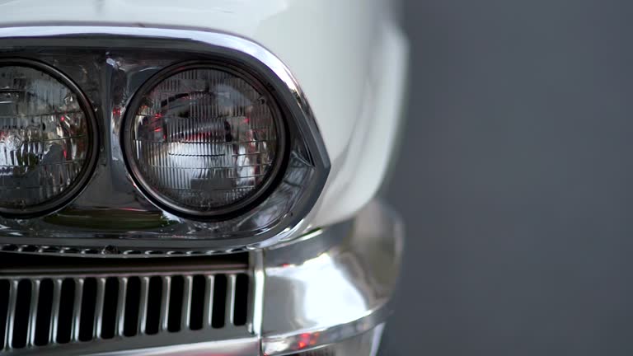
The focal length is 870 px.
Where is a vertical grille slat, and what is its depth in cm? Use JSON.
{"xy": [11, 315], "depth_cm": 84.5}
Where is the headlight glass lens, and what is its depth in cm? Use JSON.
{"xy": [203, 139], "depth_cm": 78.3}
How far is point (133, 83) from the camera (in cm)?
76.6
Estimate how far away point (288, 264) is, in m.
0.889
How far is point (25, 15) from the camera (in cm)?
74.1
